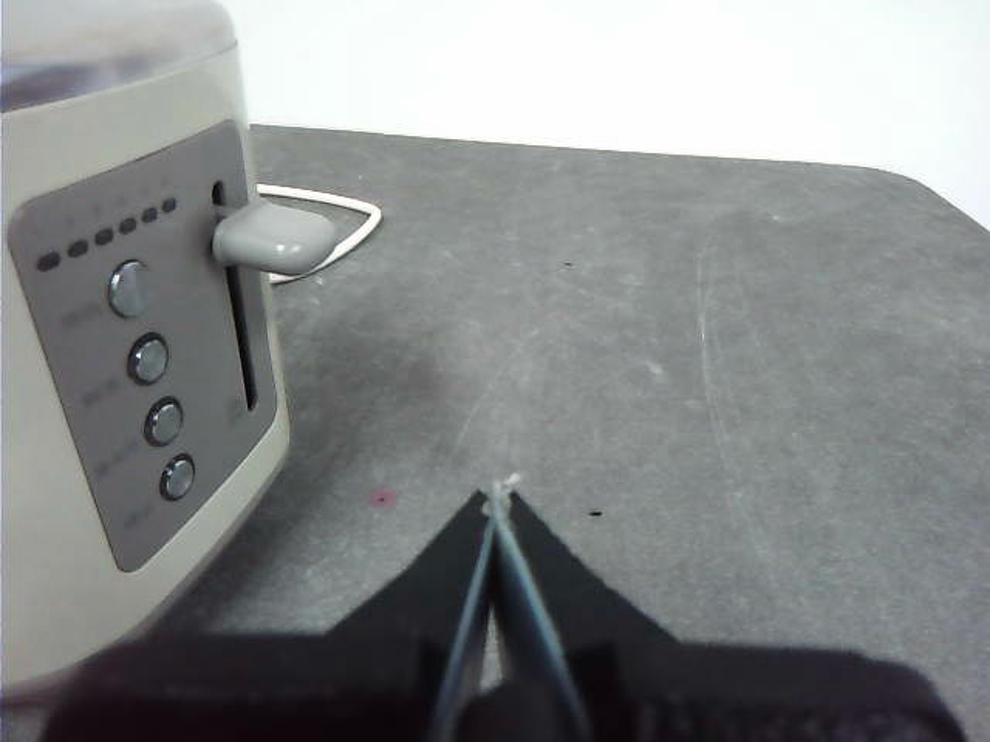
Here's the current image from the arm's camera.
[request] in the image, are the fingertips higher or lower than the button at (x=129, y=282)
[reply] Lower.
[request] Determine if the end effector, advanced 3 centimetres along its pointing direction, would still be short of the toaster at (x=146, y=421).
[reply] Yes.
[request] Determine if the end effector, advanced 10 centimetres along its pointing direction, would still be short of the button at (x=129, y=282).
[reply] No.
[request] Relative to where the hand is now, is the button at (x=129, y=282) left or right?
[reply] Left.
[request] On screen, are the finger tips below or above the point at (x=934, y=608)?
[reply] Above.
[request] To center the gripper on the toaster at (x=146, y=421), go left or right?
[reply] Left.
